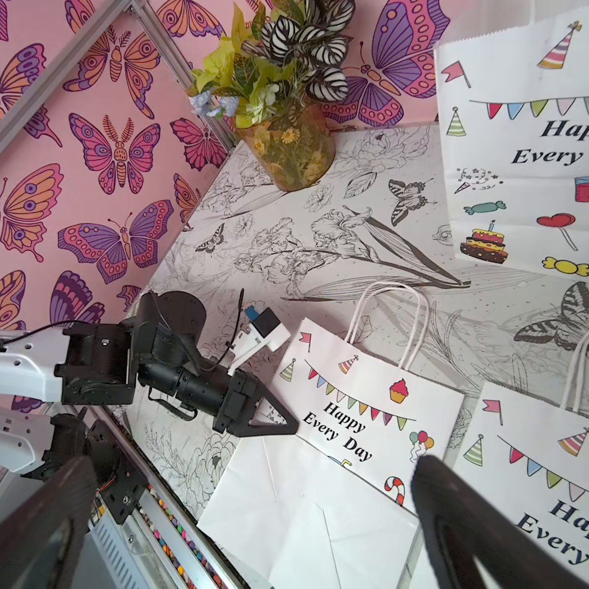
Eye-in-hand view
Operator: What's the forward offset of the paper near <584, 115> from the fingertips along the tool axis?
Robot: Roughly 21.1 centimetres ahead of the tips.
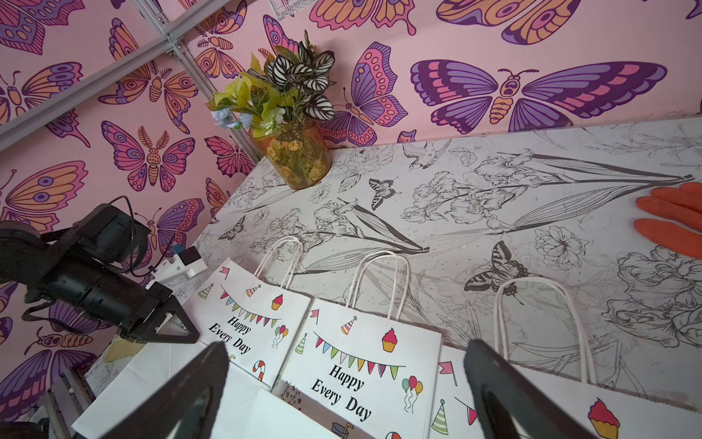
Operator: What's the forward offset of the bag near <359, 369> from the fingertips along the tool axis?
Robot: Roughly 14.5 centimetres ahead of the tips.
